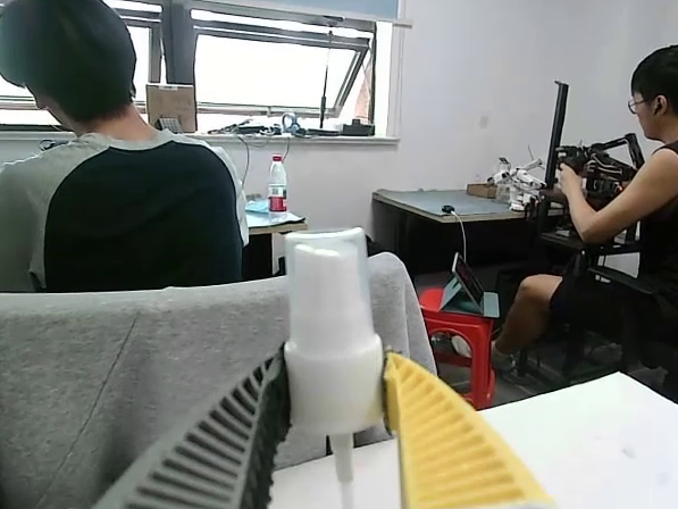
### Camera distance of the point at 499,268? Give it in feet.
7.2 feet

### Is the point at 178,22 or is the point at 194,436 the farther one from the camera?
The point at 178,22

### what is distance of the point at 332,478 to the camera
Give it in feet.
1.6 feet

### Tell me how far into the scene the point at 260,231 sits, measured from the camera. Give it in feet.
5.1 feet

### Which is the more faraway one, the point at 311,248 or the point at 508,44?
The point at 508,44

